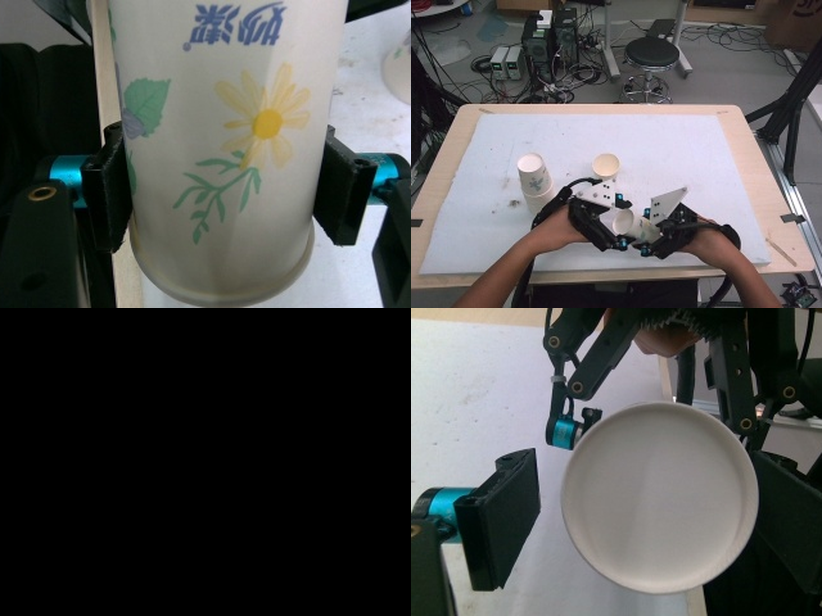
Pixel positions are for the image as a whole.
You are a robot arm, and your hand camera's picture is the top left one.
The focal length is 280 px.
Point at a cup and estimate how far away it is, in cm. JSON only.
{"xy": [224, 128], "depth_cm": 6.4}
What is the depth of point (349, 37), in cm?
23.3
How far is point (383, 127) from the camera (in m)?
0.205
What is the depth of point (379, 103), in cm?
21.2
